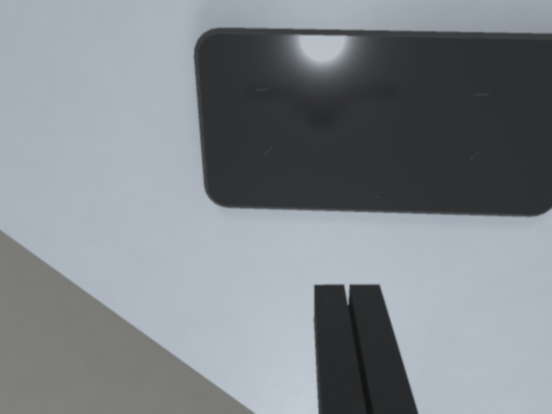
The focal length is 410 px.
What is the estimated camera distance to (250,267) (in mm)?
205

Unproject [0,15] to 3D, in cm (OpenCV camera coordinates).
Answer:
(-10.7, -7.4, 16.5)

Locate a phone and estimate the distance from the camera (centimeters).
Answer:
(391, 119), 16.2 centimeters

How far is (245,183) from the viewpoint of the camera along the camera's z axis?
6.99 inches

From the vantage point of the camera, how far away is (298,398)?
24.0 cm

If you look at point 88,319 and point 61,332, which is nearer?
point 61,332

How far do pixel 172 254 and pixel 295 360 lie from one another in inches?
3.54

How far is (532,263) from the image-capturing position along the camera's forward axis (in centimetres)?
19.3

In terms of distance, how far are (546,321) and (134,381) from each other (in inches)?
22.43

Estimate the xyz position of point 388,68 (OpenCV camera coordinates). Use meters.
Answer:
(0.042, -0.052, 0.154)

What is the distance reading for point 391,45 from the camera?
15.0cm

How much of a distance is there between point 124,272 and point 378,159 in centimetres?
13.7

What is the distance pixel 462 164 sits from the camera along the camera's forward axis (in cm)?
16.7

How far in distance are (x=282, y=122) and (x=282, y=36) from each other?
0.032 metres

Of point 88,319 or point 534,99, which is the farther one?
point 88,319

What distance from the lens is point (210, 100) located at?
0.164 m

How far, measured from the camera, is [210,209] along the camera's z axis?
19.3 cm
